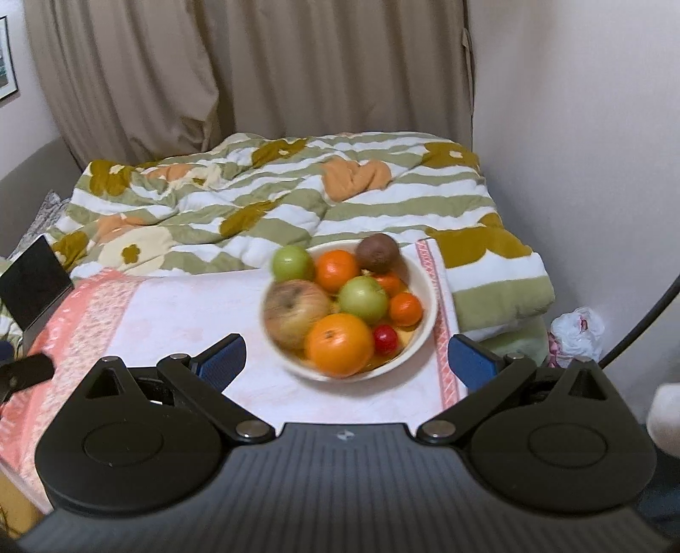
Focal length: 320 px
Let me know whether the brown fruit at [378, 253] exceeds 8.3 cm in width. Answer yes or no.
no

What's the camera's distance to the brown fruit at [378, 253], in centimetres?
34.9 cm

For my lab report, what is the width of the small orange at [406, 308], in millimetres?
37 mm

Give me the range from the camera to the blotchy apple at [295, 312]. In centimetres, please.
30.3 cm

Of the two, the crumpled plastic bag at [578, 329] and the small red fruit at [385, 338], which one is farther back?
the crumpled plastic bag

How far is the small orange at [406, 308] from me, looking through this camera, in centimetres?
33.0 cm

